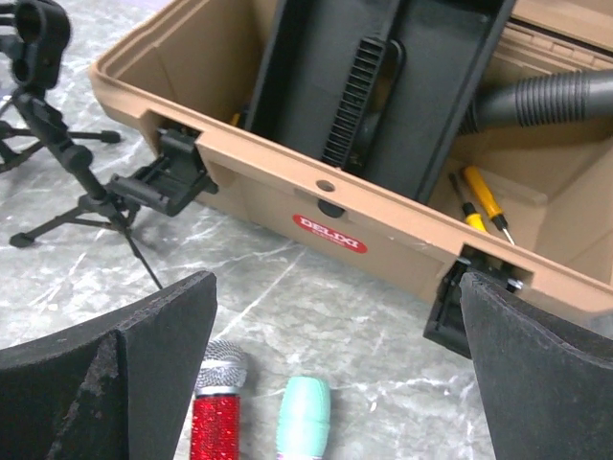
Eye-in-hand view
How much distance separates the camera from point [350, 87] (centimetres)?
39.9 centimetres

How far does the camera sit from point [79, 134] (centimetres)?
52.9 centimetres

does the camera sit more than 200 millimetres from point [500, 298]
no

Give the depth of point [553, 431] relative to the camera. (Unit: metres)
0.074 metres

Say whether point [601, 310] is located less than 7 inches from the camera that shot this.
no

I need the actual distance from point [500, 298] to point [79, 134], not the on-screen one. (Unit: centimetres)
54.9 centimetres

